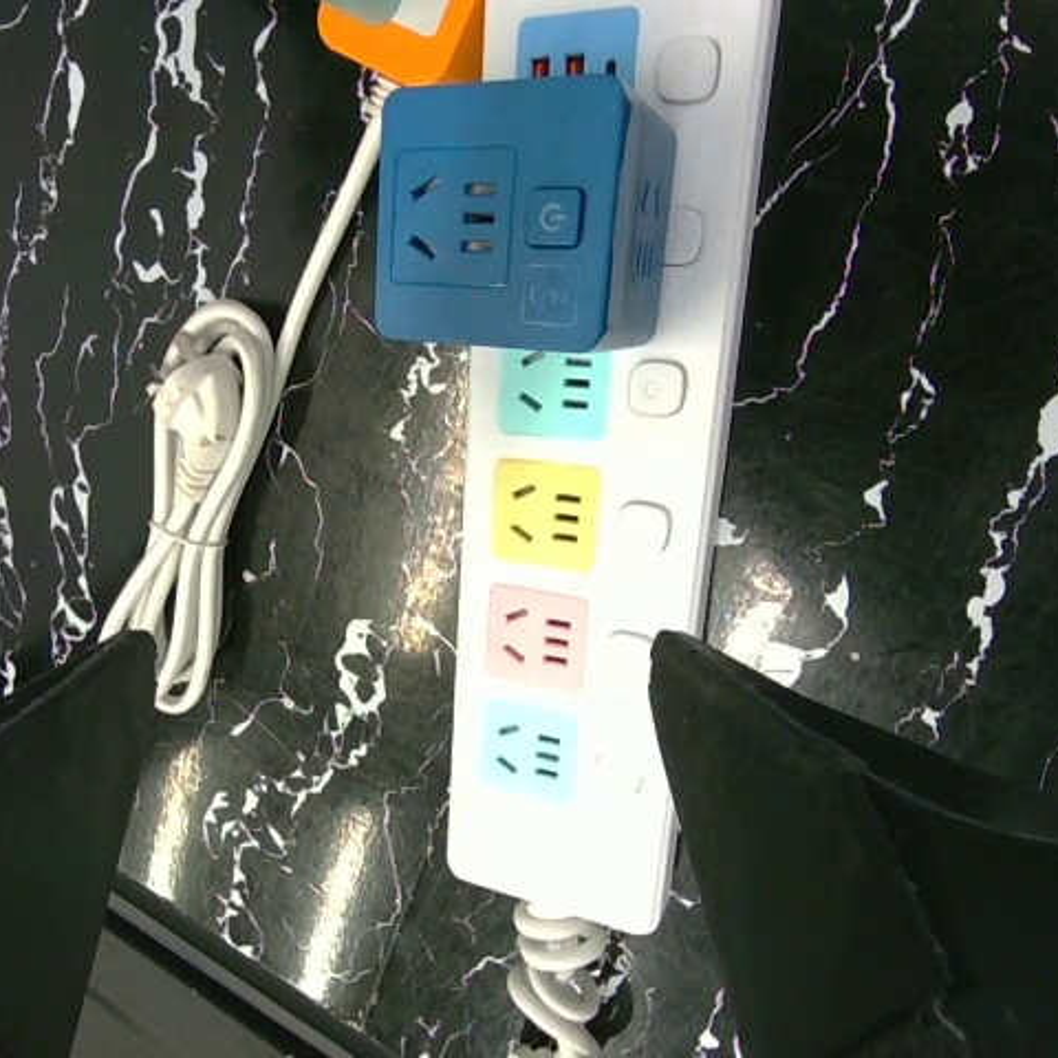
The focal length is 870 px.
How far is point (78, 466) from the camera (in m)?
0.399
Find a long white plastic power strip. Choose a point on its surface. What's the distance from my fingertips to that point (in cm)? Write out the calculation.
Where the fingertips would meet: pixel (399, 651), depth ≈ 14.9 cm
Long white plastic power strip: pixel (560, 794), depth ≈ 29.5 cm
Forward = object depth - fingertip depth = 29.5 - 14.9 = 14.6 cm
Right of the fingertips ≈ 5.3 cm
Down from the fingertips ≈ 6.8 cm
Distance = √(forward² + right² + down²) = √(14.6² + 5.3² + 6.8²) = 17.0 cm
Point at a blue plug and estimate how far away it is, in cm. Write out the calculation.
Pixel: (525, 188)
Opposite edges: (522, 346), (528, 79)
Span in pixels = √((528 - 522)² + (346 - 79)²) = 267 px
Physical span ≈ 5.8 cm
Distance = focal length × physical span / span in pixels = 870 × 5.8 / 267 = 18.9 cm
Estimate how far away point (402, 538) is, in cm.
33.3
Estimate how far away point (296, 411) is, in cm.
34.0
